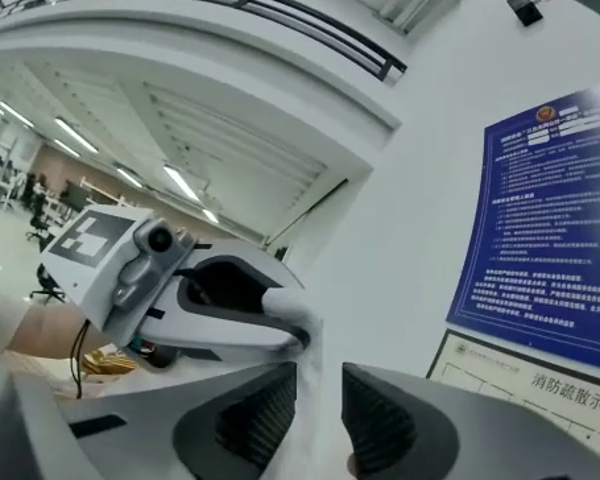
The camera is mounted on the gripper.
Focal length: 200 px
How far does the camera sit from the spot at x=247, y=268? No need to be exact. ~139 mm
Work out how far the spot at x=443, y=354 is from the camera's viewpoint. No need to be exact. ~229 mm
Estimate the distance from the camera to the spot at x=346, y=209. No need to be exact. ~1081 mm
